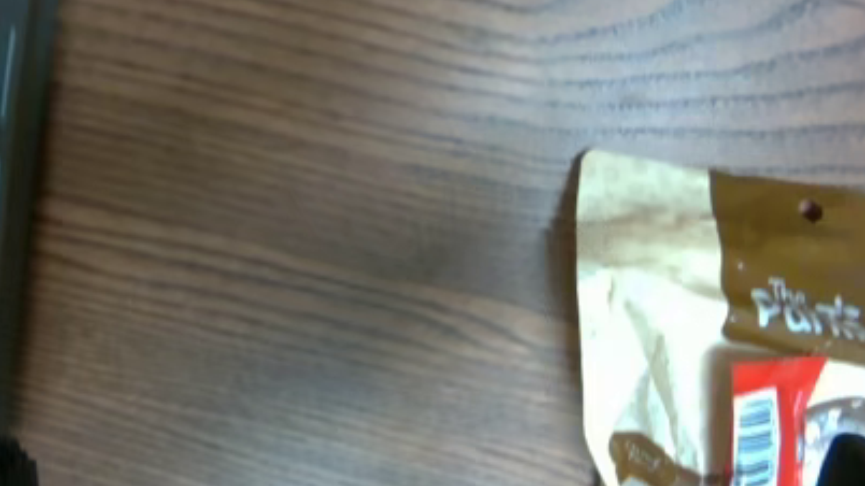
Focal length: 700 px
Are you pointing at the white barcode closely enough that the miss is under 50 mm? no
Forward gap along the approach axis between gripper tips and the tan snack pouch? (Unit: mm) 122
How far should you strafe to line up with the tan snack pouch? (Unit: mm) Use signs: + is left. -105
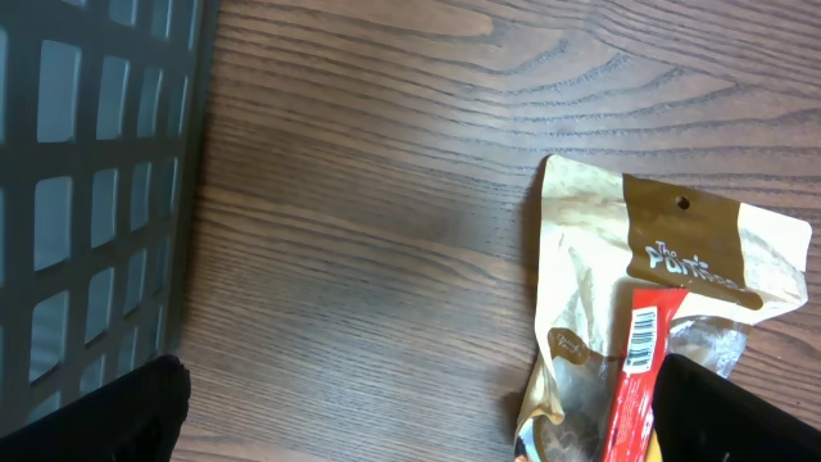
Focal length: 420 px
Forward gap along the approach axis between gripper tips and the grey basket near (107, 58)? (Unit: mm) 70
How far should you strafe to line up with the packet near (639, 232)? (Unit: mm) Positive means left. -119
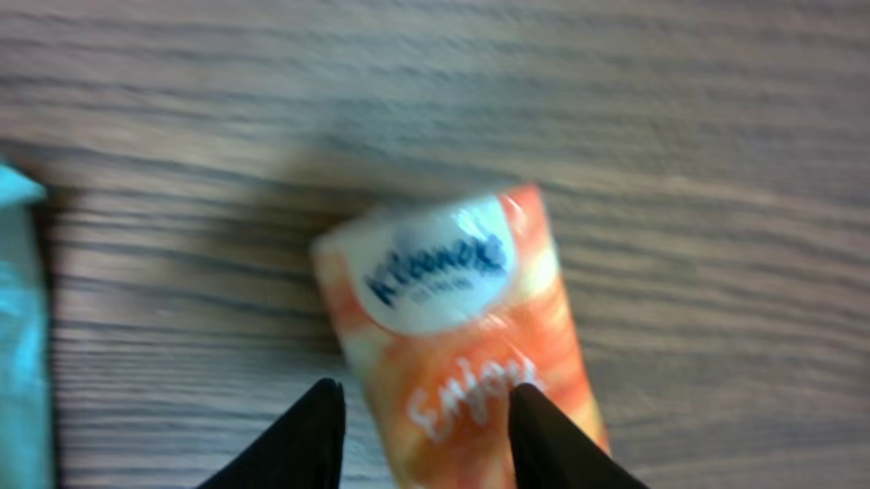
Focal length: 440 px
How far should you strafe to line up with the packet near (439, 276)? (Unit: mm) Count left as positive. -2
